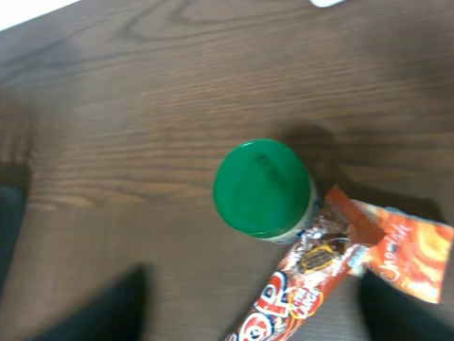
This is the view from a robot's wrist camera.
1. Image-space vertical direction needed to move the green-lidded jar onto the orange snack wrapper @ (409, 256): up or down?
down
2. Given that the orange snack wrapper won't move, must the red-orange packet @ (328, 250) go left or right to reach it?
right
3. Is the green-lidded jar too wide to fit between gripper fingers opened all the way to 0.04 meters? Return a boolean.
True
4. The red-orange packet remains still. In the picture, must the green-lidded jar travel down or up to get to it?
down
